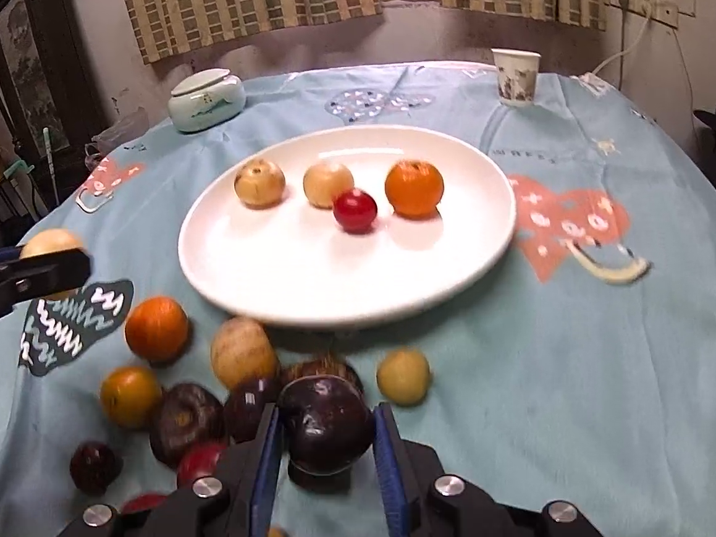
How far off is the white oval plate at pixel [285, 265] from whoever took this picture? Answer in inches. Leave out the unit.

11

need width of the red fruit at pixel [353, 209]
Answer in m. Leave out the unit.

0.03

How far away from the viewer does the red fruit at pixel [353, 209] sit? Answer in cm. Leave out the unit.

27

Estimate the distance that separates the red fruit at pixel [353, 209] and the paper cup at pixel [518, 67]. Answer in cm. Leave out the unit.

38

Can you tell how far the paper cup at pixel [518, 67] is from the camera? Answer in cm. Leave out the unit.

39

